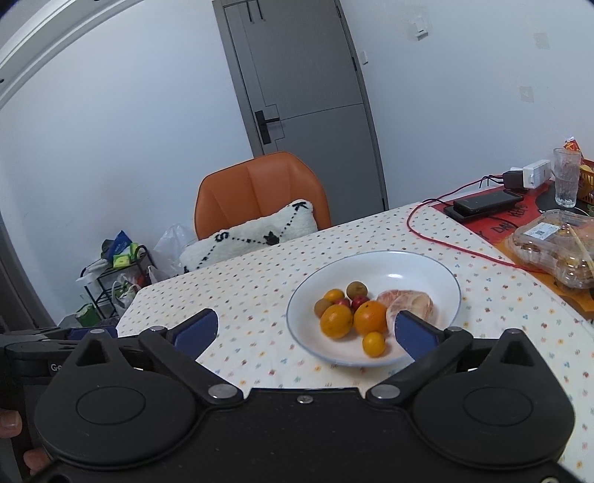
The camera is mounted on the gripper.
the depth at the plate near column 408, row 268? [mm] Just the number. 370
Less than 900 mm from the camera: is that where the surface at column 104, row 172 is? No
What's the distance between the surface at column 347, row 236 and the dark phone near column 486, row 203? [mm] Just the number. 316
